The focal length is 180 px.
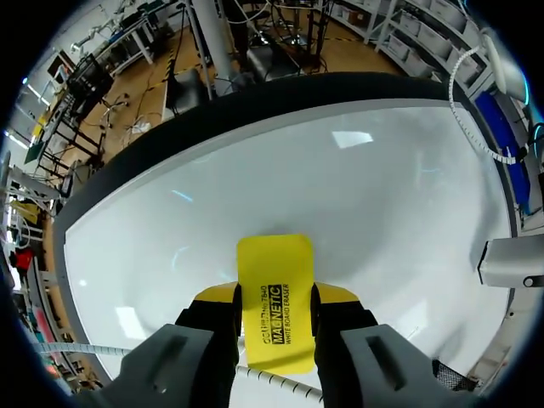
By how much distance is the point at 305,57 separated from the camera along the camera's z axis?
3.453 feet

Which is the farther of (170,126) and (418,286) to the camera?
(170,126)

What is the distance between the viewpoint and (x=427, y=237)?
0.130m

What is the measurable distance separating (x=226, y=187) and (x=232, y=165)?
21 mm

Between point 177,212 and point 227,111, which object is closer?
point 177,212

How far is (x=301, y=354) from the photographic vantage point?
0.280 feet

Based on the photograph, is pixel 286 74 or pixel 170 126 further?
pixel 286 74

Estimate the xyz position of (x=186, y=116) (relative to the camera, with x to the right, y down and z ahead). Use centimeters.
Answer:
(-10.5, -10.6, 17.1)

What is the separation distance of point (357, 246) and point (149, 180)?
21.2 centimetres

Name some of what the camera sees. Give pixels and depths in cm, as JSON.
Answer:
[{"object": "yellow eraser", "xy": [274, 272], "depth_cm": 10.1}]

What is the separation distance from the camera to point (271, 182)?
0.483ft

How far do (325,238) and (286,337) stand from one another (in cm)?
8.0

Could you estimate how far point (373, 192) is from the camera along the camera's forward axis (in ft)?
0.465

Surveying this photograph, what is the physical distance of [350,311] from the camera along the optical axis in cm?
6.7

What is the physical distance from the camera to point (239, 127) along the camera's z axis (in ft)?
0.527

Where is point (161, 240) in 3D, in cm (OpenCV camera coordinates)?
(-10.7, 3.1, 14.1)

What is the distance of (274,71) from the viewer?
0.749m

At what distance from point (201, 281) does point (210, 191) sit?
0.078 m
